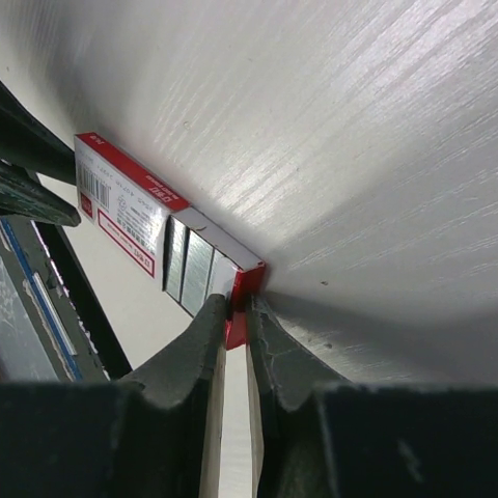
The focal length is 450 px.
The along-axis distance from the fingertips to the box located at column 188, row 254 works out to 17 millimetres.
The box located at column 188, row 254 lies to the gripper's left.
